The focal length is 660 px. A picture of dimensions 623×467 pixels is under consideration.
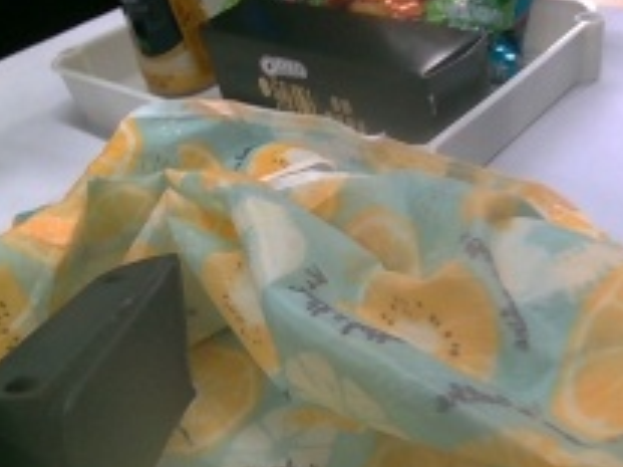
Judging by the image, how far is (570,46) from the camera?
0.343 m

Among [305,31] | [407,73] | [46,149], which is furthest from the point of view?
[46,149]

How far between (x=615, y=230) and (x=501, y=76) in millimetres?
131

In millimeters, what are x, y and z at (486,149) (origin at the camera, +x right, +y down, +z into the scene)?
(87, -42, 318)

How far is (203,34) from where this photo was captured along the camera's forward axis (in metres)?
0.418

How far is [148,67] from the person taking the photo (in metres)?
0.451

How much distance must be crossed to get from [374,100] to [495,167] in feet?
0.228

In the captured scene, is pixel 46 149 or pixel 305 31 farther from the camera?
pixel 46 149

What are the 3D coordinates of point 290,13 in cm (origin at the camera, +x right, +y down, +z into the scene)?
(-1.1, -13.0, 39.4)

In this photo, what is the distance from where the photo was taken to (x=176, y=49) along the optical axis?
0.440 m

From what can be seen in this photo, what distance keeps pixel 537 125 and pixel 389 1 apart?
11.4 centimetres

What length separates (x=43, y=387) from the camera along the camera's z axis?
2.72 inches

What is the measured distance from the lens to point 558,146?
327mm

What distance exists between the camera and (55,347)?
7.7 centimetres

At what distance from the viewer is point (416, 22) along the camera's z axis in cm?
34.3

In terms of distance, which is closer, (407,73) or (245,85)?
(407,73)

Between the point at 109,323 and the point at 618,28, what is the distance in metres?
0.432
